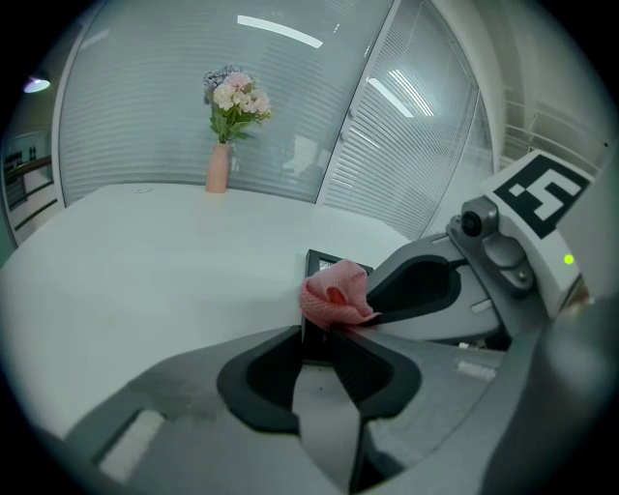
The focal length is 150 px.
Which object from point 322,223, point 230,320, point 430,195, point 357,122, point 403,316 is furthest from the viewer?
point 430,195

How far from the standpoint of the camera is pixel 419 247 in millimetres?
110

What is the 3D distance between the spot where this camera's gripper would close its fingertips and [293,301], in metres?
0.043

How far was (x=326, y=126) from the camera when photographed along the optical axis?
0.411m

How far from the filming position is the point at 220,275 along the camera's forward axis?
0.450 feet

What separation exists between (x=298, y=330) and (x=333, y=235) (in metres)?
0.259

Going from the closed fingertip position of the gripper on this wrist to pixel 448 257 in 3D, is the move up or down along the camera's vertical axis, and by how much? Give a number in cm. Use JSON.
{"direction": "up", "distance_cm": 4.7}

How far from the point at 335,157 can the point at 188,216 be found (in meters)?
0.491

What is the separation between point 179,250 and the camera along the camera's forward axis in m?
0.139

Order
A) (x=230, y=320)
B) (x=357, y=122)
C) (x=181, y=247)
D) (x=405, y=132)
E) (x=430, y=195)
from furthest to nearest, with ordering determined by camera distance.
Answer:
1. (x=430, y=195)
2. (x=405, y=132)
3. (x=357, y=122)
4. (x=181, y=247)
5. (x=230, y=320)

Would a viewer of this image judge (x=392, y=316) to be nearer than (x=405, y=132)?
Yes

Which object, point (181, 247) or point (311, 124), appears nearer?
point (181, 247)

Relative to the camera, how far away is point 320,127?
1.336 feet

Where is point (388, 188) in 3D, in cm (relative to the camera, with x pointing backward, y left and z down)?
(-65.4, -38.4, -30.6)

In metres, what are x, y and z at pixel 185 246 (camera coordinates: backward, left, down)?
(-0.149, 0.158, -0.003)

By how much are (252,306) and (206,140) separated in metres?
0.480

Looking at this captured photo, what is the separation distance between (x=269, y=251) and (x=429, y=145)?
101.2 centimetres

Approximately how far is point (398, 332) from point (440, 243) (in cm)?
8.1

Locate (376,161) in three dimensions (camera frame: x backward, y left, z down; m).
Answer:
(-0.550, -0.282, -0.379)

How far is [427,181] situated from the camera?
0.737m

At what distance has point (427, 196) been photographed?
0.820m

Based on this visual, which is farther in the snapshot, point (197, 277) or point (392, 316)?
point (197, 277)

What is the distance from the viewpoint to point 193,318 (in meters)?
0.091

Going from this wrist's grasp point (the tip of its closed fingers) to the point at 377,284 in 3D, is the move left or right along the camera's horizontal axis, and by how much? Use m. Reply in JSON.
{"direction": "right", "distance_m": 0.046}

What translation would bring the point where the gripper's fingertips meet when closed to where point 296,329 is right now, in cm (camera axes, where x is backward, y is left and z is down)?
(1.4, 1.9, 0.4)

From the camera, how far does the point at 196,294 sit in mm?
109

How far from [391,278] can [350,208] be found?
0.583 m
